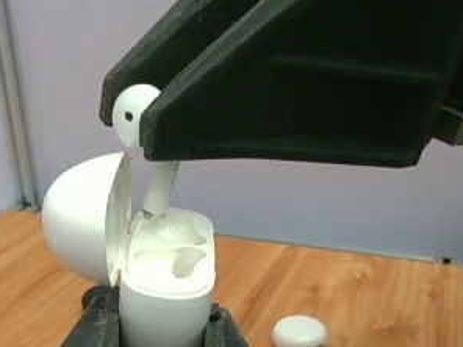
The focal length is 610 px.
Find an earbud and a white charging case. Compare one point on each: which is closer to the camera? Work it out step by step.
Earbud: pixel (138, 110), depth ~ 14.4 cm
White charging case: pixel (166, 285), depth ~ 12.4 cm
Comparison: 12.4 < 14.4
Closer to the camera: white charging case
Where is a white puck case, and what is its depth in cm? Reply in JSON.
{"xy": [299, 333], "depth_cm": 55.6}
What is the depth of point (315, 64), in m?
0.145
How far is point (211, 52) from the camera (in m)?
0.139
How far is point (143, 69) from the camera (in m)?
0.155
